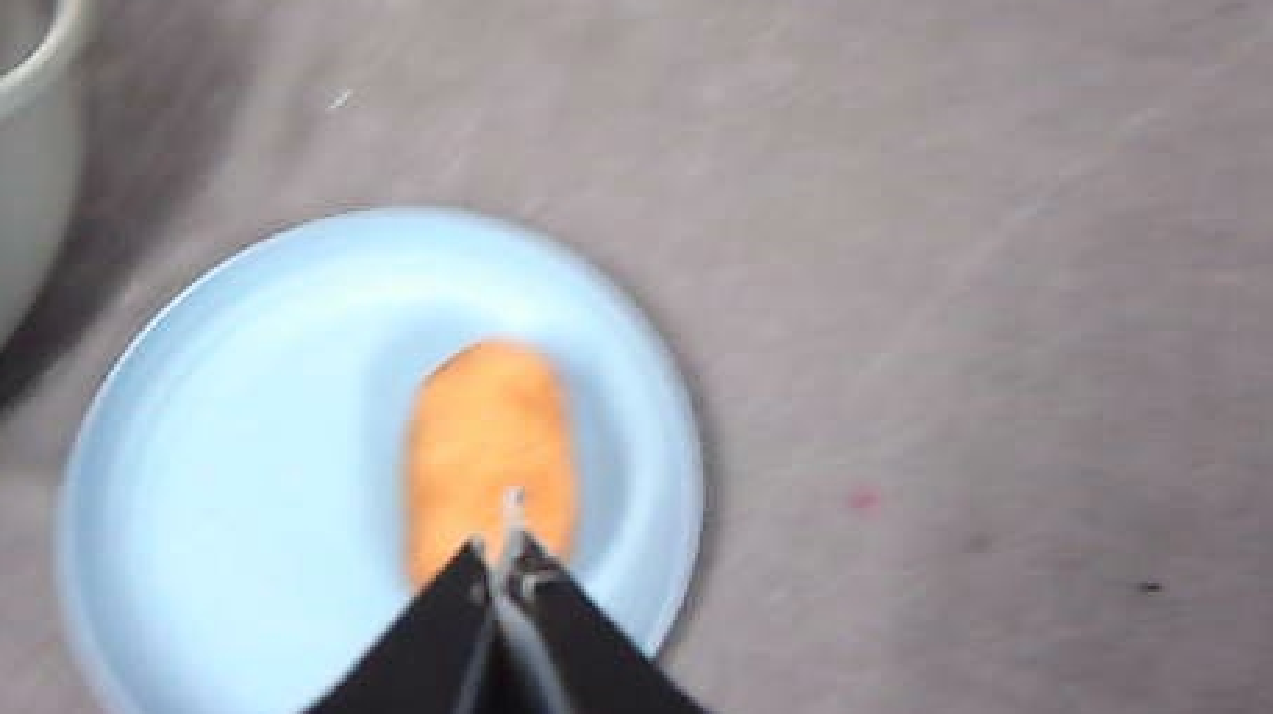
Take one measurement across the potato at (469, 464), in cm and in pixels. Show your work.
Actual size ≈ 4.9 cm
Edge pixels: (408, 467), (575, 460)
Size in pixels = √((575 - 408)² + (467 - 460)²) = 167 px
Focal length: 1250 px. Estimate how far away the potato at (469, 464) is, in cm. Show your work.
Depth = focal length · actual size / size in pixels = 1250 · 4.9 / 167 = 36.7 cm
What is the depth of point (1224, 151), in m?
0.467
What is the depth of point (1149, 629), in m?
0.388
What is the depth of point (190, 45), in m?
0.514
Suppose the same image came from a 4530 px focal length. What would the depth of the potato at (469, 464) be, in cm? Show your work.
Depth = focal length · actual size / size in pixels = 4530 · 4.9 / 167 = 132.9 cm
